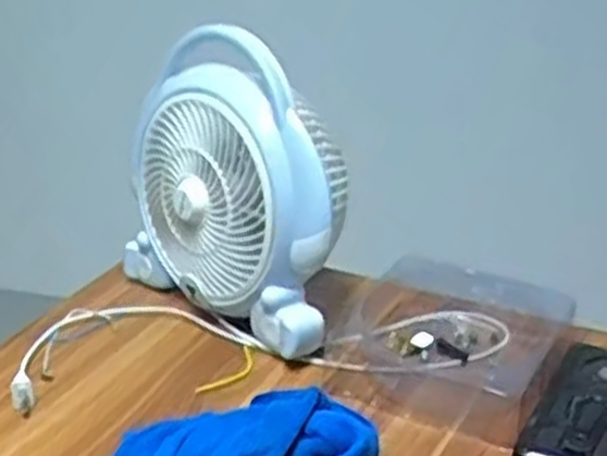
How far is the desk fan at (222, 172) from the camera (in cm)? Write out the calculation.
Edge pixels: (258, 36), (258, 338)
Physical size ~ 28.4 cm
Size in the image = 338 - 36 = 302 px
Focal length ~ 870 px
Depth = focal length * physical size / size in the image = 870 * 28.4 / 302 = 81.8 cm
